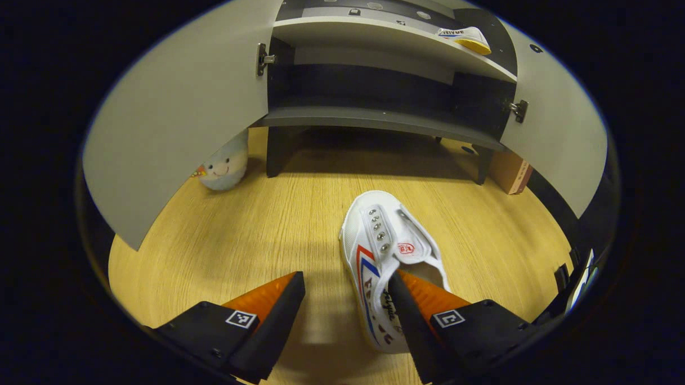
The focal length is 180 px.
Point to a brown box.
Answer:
(510, 171)

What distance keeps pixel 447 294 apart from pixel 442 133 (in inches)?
10.64

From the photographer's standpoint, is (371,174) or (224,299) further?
(371,174)

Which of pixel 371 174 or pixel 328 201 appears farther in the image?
pixel 371 174

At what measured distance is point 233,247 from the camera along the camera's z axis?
0.20 meters

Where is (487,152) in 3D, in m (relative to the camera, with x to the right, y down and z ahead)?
(0.326, -0.104, 0.302)

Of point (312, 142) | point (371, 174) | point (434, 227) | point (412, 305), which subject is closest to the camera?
point (412, 305)

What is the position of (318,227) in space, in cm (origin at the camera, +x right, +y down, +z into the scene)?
(-3.3, 5.3, 23.6)

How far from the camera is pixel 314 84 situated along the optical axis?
0.46 meters

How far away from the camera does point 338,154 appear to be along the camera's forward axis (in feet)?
1.27

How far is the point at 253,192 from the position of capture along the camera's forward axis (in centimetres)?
27.8

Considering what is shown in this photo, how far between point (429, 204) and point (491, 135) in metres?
0.28

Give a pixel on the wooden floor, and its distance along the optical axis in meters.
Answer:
[256, 237], 0.213 meters

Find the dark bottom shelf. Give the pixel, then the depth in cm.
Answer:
(375, 120), 24.0 cm

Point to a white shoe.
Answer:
(380, 254)

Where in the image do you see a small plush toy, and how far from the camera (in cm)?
(225, 167), 24.3 cm

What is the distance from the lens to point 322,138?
1.466ft

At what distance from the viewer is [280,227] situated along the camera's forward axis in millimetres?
230

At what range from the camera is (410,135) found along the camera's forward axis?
1.707ft

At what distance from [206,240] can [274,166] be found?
18.7 centimetres

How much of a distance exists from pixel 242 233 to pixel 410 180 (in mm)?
303

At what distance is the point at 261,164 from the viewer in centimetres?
34.4
